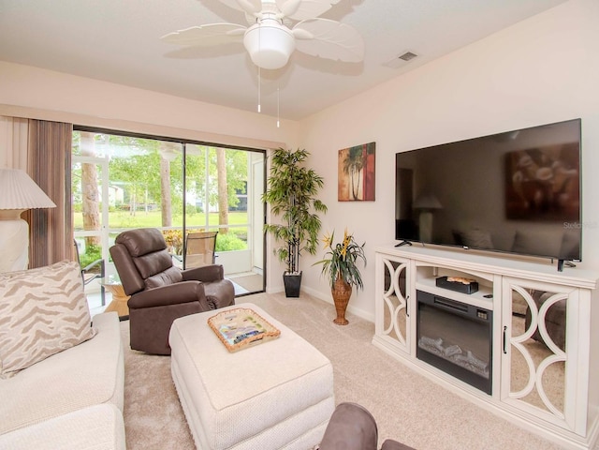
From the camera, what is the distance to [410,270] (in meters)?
2.28

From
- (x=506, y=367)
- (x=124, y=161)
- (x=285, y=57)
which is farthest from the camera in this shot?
(x=124, y=161)

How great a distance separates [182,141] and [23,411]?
3.06 meters

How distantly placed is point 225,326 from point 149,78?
2.63 metres

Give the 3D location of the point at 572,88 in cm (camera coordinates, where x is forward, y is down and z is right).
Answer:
(180, -87, 173)

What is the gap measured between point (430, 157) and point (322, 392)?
1.92 metres

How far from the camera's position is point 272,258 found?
426cm

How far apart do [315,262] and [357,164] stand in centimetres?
139

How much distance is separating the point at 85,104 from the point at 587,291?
422 centimetres

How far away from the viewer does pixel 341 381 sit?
81.3 inches

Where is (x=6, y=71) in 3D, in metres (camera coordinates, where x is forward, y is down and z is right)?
(2.58, -1.39, -2.67)

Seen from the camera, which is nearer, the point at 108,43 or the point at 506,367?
the point at 506,367

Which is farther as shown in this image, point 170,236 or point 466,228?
point 170,236

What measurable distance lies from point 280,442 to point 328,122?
11.4ft

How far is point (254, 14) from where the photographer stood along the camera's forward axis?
132 centimetres

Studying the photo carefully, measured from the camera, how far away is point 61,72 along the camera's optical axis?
2785mm

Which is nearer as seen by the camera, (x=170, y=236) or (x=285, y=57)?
(x=285, y=57)

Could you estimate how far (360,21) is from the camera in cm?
198

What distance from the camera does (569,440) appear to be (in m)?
1.49

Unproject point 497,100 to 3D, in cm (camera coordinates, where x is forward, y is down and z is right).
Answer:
(214, -94, 150)

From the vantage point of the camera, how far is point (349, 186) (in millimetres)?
3469

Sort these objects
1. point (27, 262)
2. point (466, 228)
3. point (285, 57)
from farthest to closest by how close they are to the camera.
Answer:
point (27, 262), point (466, 228), point (285, 57)

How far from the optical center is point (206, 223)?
12.9 feet
